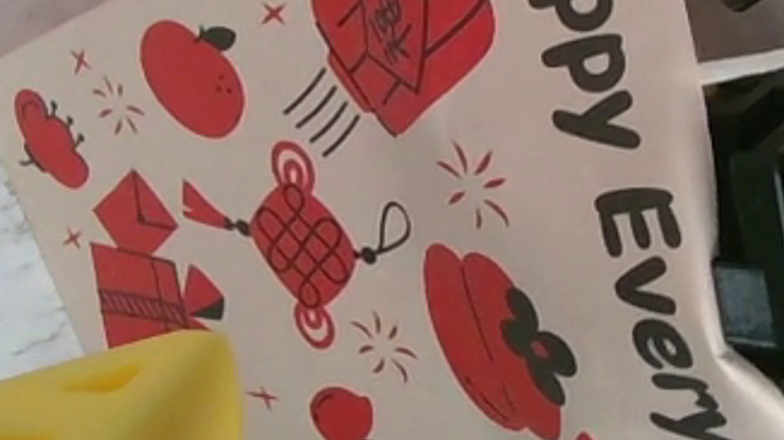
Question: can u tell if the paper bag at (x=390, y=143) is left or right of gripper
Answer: Left

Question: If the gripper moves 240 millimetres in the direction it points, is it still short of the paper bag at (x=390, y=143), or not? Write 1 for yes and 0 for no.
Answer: 0

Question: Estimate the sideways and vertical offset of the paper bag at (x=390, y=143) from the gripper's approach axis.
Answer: 34 millimetres to the left, 50 millimetres down

